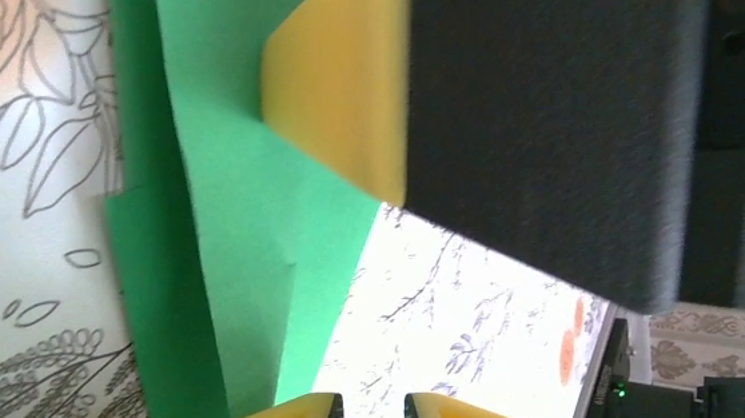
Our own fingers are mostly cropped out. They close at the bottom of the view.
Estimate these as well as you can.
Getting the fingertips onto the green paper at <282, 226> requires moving 20 mm left, 22 mm up and 32 mm forward.
